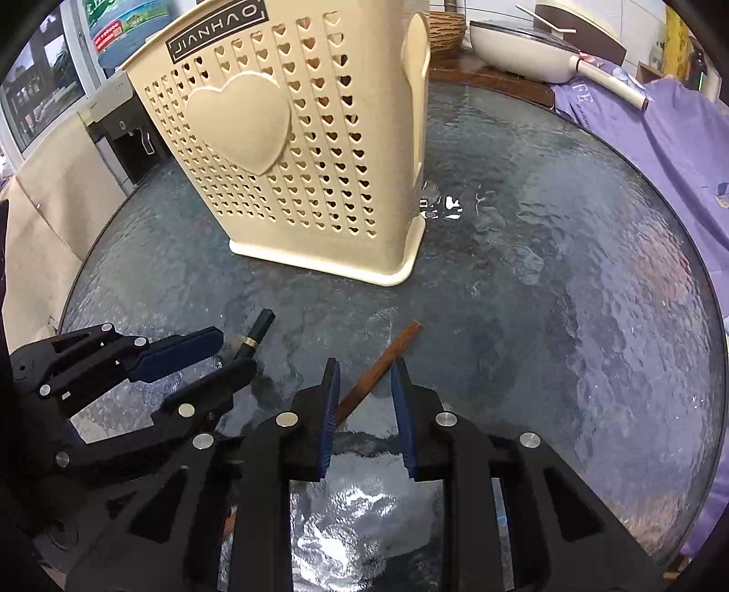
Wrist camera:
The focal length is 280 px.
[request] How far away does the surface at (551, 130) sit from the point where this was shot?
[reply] 10.5 inches
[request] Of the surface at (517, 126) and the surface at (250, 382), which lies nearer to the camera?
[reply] The surface at (250, 382)
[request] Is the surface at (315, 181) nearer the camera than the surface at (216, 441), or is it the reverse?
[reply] The surface at (216, 441)
